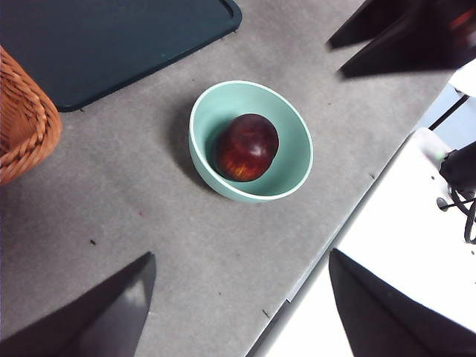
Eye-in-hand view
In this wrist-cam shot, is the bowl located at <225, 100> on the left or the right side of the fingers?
left
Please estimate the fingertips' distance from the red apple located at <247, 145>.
roughly 182 millimeters
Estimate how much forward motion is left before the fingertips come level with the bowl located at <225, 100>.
roughly 236 millimeters
